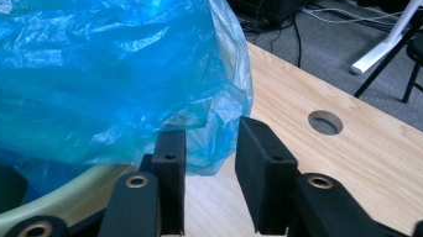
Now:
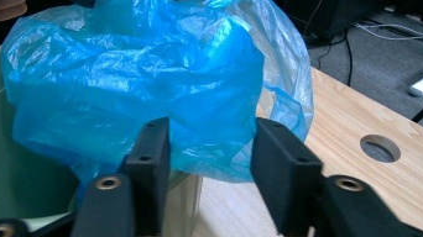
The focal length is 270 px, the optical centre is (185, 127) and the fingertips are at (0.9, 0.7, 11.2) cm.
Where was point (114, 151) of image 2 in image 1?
[57, 147]
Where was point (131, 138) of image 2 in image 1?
[77, 133]
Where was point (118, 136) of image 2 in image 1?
[61, 131]
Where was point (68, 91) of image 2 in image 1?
out of view
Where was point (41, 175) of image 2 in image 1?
out of view
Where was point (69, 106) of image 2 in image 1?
out of view
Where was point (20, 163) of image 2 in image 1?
out of view
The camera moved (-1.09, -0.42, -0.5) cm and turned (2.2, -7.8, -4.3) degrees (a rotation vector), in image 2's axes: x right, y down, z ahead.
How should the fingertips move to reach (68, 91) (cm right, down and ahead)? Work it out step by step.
Match in image 1: out of view, so can't triangulate
Estimated depth ≈ 14.4 cm
Right of the camera = (x - centre x) × depth / focal length = (68 - 185) × 14.4 / 270 = -6.2 cm
Down from the camera = (y - centre y) × depth / focal length = (91 - 127) × 14.4 / 270 = -1.9 cm
Offset = (right, down, depth) - fingertips = (-6.2, -1.9, 14.4) - (0.9, 0.7, 11.2) = (-7.1, -2.6, 3.2) cm
Between the fingers? no
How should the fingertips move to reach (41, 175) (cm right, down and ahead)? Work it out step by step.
Match in image 1: out of view, so can't triangulate
Estimated depth ≈ 27.8 cm
Right of the camera = (x - centre x) × depth / focal length = (41 - 185) × 27.8 / 270 = -14.8 cm
Down from the camera = (y - centre y) × depth / focal length = (175 - 127) × 27.8 / 270 = 4.9 cm
Offset = (right, down, depth) - fingertips = (-14.8, 4.9, 27.8) - (0.9, 0.7, 11.2) = (-15.7, 4.2, 16.6) cm
Between the fingers? no
